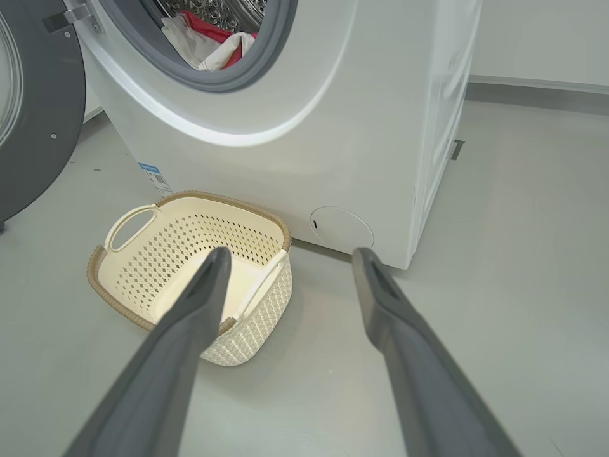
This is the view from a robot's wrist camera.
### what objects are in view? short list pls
washing machine, laundry, plastic basket, gripper fingers

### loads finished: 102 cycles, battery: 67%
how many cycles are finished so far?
102 cycles are finished so far.

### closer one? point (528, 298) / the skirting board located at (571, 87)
point (528, 298)

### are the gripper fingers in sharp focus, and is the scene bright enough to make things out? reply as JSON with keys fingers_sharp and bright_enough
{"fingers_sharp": false, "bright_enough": true}

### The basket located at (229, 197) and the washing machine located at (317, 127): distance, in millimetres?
211 millimetres

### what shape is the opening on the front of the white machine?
The opening is round.

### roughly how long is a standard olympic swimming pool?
50 metres

